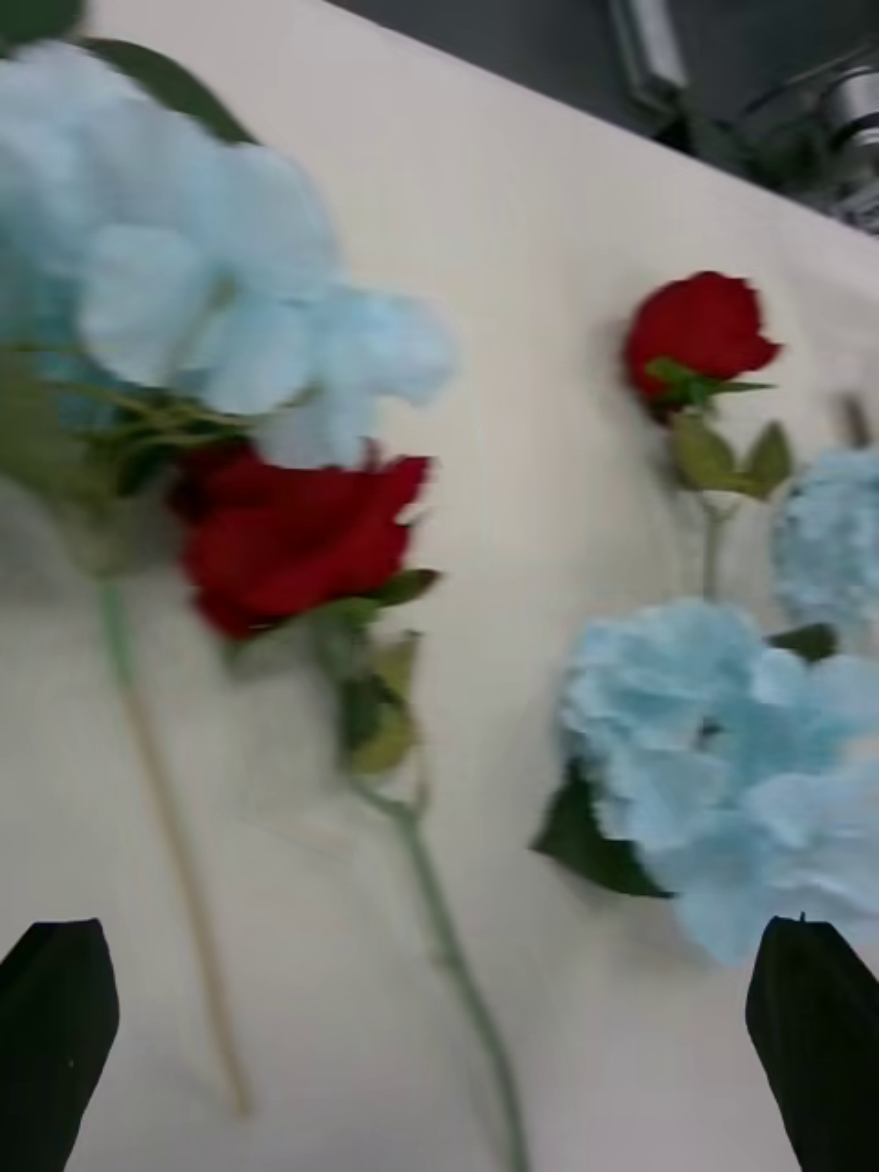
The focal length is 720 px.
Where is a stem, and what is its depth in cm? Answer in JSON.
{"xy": [118, 636], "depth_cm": 22.9}
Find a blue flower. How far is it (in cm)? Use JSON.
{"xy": [737, 779], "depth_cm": 27.9}
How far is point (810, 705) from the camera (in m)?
0.278
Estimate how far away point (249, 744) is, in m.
0.249
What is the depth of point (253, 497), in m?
0.212
